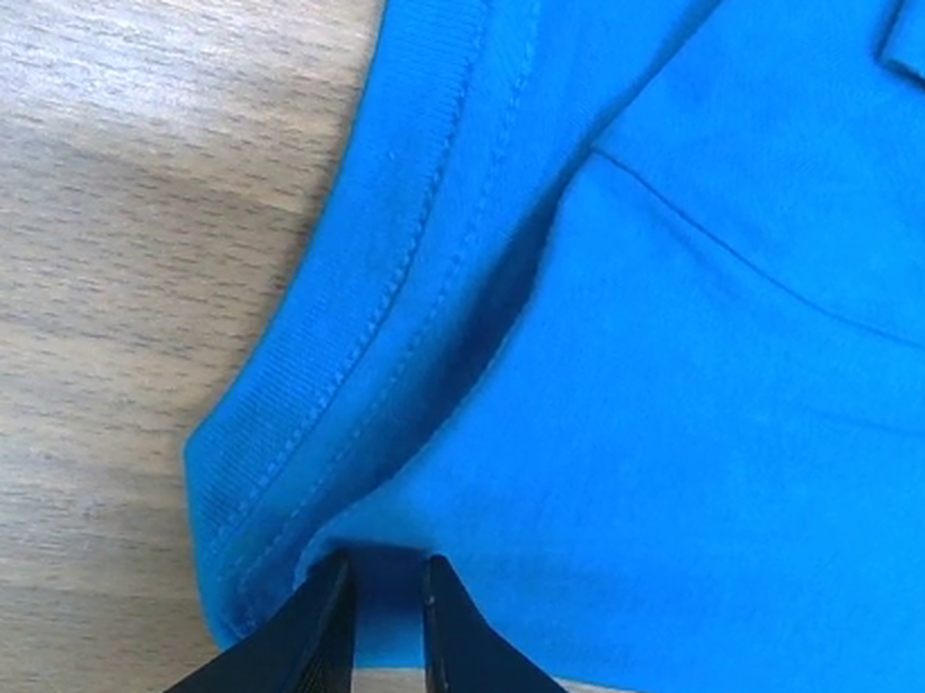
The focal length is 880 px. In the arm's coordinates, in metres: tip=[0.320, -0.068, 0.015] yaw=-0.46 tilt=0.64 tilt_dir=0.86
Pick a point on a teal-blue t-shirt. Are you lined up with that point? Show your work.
Teal-blue t-shirt: at (707, 316)
Going straight down, the gripper lands at: (383, 560)
Error right in the picture ≈ 0.057 m
Error up in the picture ≈ 0.040 m
Picture right, in the arm's axes = (cos(yaw), sin(yaw)) = (cos(-0.46), sin(-0.46)) = (0.896, -0.444)
Picture up, in the arm's axes = (-sin(yaw), cos(yaw)) = (0.444, 0.896)
Move = error right · picture right + error up · picture up = 0.057 · (0.896, -0.444) + 0.040 · (0.444, 0.896) = (0.069, 0.011) m
New position = tip + move = (0.320, -0.068) + (0.069, 0.011) = (0.389, -0.057) m
Length of the move = √(0.069² + 0.011²) = 0.070 m
Lined up (within 0.02 m)? 0.070 ≥ 0.02, so no
